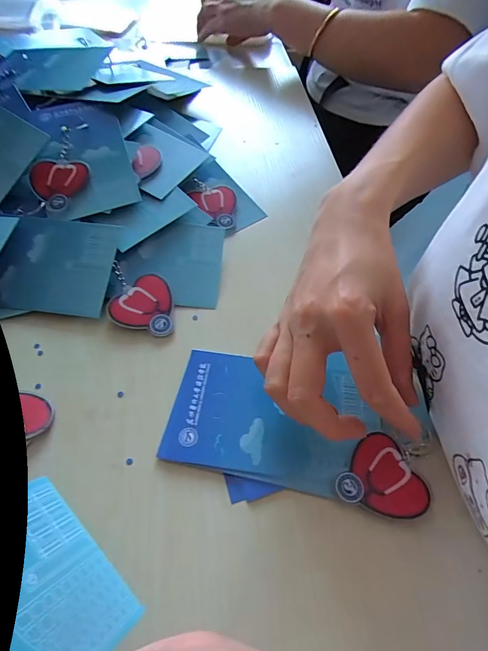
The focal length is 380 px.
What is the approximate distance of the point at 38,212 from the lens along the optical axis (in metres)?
0.330

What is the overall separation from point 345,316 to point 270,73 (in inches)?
22.05

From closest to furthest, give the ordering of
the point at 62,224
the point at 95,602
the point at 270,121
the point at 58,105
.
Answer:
the point at 95,602 < the point at 62,224 < the point at 58,105 < the point at 270,121

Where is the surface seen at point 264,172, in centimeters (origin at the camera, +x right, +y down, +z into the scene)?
(4.0, -30.0, 75.3)

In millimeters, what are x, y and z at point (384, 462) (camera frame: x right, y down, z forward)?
(86, 84, 236)

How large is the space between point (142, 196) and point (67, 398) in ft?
0.615

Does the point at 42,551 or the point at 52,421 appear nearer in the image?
the point at 42,551

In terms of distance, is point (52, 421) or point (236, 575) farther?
point (52, 421)

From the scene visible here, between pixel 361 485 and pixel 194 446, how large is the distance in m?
0.104

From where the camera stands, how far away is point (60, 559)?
0.543 feet

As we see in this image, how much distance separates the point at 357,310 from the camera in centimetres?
20.0

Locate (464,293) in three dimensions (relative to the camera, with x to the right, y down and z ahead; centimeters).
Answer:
(10.7, -1.6, 18.7)

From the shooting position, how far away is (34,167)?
34.5 centimetres

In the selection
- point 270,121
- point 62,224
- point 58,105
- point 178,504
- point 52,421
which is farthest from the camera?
point 270,121

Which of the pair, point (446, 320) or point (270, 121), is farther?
point (270, 121)

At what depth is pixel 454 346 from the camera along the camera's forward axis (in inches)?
7.70

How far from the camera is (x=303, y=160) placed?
0.761 metres

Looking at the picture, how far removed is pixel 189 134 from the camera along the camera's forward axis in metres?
0.425

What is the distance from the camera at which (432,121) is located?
285 millimetres

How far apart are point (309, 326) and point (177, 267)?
155mm

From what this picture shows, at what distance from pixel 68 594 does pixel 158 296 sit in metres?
0.200

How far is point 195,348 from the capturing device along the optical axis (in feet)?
0.938

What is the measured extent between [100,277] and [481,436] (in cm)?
27.4
